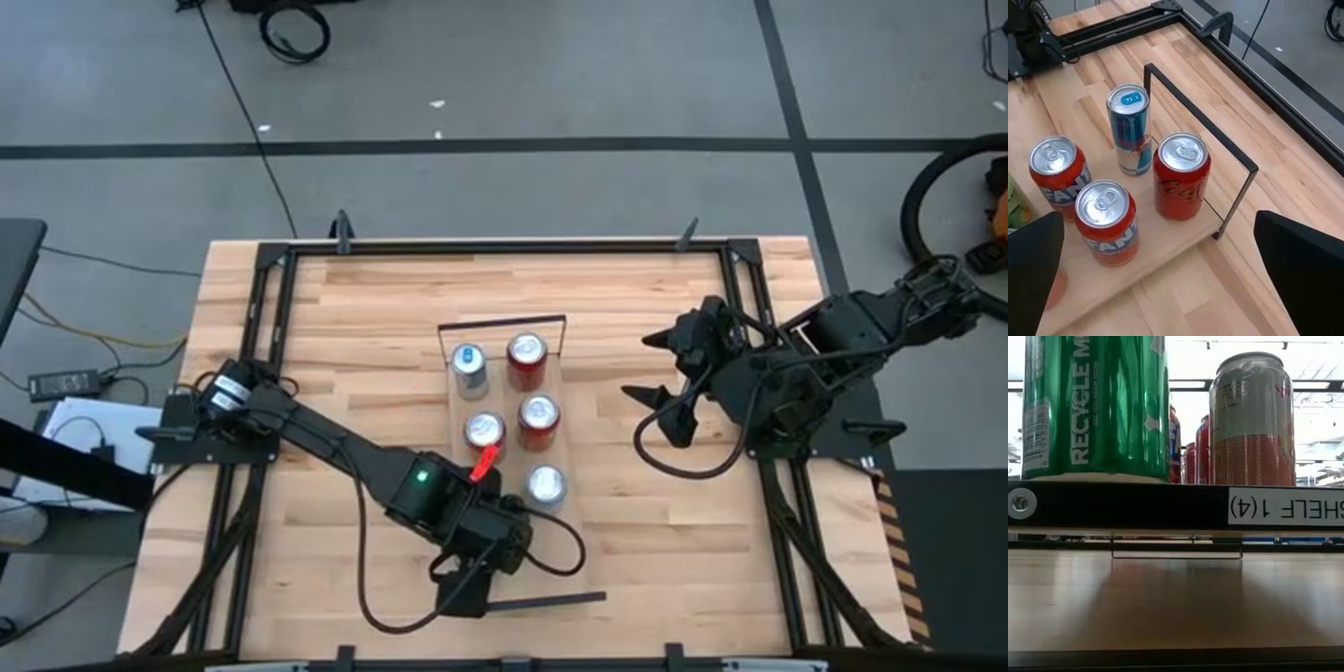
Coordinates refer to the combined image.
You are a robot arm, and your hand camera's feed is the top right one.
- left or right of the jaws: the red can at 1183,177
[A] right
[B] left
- [A] right
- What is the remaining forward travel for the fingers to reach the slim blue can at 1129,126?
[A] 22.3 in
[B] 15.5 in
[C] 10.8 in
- [C] 10.8 in
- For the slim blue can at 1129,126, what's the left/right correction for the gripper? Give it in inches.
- left: 0.7 in
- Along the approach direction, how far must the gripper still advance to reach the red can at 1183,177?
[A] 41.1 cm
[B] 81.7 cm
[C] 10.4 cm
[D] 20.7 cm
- [D] 20.7 cm
